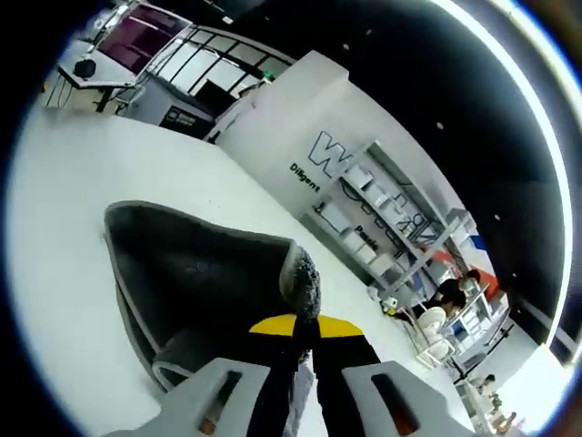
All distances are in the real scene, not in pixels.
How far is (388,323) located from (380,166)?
2.291 meters

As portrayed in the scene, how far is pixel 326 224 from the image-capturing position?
2310mm

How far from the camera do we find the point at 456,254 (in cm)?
226.2

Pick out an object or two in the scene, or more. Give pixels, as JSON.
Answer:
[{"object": "towel", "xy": [195, 279]}]

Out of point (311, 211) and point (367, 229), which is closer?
point (311, 211)

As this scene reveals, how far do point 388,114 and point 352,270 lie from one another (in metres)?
2.480

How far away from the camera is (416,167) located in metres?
2.482

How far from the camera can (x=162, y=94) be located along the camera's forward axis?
129.8 cm

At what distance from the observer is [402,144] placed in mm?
2448

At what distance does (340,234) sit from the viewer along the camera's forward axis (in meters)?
2.471

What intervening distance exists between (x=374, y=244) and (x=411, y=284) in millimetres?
998

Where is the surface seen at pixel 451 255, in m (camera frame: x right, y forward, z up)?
(2.536, 2.535, -0.481)

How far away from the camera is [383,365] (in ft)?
0.180

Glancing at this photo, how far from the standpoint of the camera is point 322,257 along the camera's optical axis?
88.0cm

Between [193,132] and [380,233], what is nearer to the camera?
[193,132]

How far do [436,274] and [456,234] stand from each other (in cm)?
68.2

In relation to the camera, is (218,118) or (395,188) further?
(395,188)

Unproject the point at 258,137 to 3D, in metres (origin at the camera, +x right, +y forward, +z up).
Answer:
(-0.625, 2.493, 1.288)
